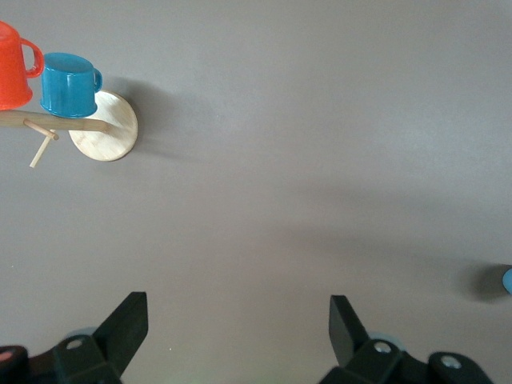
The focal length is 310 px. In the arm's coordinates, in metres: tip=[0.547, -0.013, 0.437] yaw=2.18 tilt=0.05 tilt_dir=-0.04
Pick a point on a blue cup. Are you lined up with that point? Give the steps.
Blue cup: pixel (70, 79)
Going straight down, the gripper lands at: (260, 198)
Error right in the image ≈ -0.254 m
Error up in the image ≈ 0.191 m
Image right, in the arm's axes = (cos(yaw), sin(yaw)) = (cos(2.18), sin(2.18)) = (-0.572, 0.820)
Image up, in the arm's axes = (-sin(yaw), cos(yaw)) = (-0.820, -0.572)
Move = error right × image right + error up × image up = -0.254 × (-0.572, 0.820) + 0.191 × (-0.820, -0.572) = (-0.011, -0.318) m
Target = tip + move = (0.547, -0.013) + (-0.011, -0.318) = (0.536, -0.331) m
Distance to move = √((-0.011)² + (-0.318)²) = 0.318 m
Lined up (within 0.02 m)? 0.318 ≥ 0.02, so no
